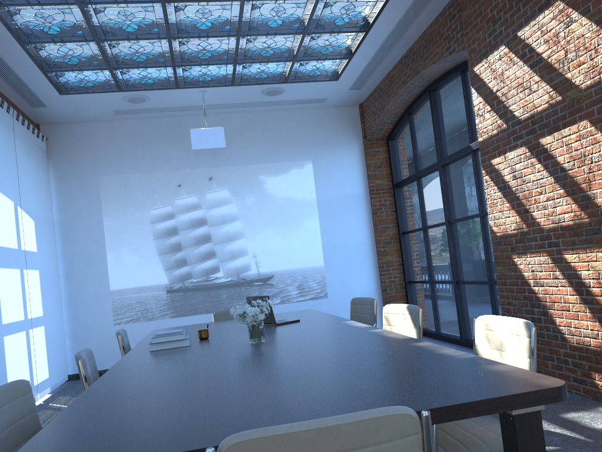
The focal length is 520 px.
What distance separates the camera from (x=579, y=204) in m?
4.02

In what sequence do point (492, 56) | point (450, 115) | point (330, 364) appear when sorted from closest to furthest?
point (330, 364) < point (492, 56) < point (450, 115)

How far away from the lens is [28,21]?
5.13 m

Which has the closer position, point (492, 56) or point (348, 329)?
point (348, 329)

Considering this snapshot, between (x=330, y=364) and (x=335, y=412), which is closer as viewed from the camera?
(x=335, y=412)

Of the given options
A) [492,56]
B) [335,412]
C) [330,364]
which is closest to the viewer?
[335,412]

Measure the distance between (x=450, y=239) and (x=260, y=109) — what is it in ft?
12.5

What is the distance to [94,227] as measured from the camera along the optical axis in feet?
26.9

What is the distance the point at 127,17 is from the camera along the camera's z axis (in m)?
5.28

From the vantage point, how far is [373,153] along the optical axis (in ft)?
29.4

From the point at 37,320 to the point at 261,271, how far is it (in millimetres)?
3370

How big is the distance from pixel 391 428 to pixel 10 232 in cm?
621

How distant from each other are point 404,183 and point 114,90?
4589mm

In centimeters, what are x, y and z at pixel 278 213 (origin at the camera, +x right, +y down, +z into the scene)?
(-37, -55, 871)

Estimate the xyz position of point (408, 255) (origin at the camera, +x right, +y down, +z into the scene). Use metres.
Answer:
(1.82, 0.14, 8.84)

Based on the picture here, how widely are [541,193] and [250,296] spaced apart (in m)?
2.72

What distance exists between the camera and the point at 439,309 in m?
7.86

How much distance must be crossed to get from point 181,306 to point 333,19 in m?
4.87

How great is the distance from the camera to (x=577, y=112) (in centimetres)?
394

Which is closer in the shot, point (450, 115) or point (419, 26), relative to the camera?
point (419, 26)

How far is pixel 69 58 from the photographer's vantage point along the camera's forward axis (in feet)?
19.8

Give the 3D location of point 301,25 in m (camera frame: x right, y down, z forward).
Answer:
(0.00, -2.50, 5.88)

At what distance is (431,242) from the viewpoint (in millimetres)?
7890
